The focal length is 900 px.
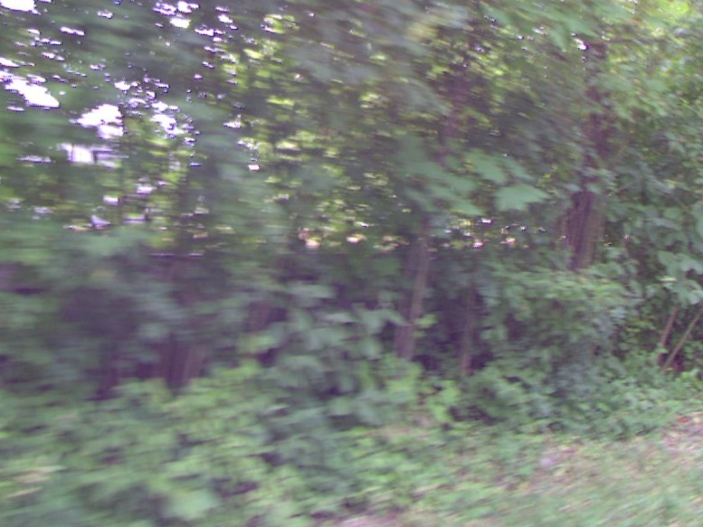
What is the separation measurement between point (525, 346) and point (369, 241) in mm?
1228

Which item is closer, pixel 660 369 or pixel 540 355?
pixel 540 355

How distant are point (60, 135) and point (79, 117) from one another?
0.73ft

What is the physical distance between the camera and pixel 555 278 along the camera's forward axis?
18.3ft

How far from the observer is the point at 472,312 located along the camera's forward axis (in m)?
5.74

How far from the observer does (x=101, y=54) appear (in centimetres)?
298

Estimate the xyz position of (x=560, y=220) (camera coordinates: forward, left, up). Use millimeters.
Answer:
(6172, -1333, 284)

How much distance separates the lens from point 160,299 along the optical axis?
12.8 feet

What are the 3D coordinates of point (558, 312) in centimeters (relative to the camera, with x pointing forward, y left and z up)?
(596, -127, -29)

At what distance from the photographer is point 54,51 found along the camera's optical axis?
2.87 meters

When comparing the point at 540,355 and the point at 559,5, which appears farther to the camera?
the point at 540,355

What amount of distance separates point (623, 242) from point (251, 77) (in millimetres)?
3039

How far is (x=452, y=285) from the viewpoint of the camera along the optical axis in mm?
5703

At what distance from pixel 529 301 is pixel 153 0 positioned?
3.36 m

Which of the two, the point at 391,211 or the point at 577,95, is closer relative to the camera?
the point at 391,211

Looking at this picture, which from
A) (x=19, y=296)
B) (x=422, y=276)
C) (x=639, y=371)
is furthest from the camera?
(x=639, y=371)

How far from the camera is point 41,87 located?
2797mm

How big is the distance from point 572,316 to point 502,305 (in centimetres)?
51

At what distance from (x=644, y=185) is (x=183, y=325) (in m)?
4.26

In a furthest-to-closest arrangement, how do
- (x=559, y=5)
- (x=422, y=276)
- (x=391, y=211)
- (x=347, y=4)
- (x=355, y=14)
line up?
1. (x=422, y=276)
2. (x=391, y=211)
3. (x=559, y=5)
4. (x=347, y=4)
5. (x=355, y=14)

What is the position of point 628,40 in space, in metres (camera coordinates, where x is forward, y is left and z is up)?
(6.63, -1.90, 1.52)

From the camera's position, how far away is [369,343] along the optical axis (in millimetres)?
5752

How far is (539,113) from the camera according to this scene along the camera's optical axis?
5609 mm
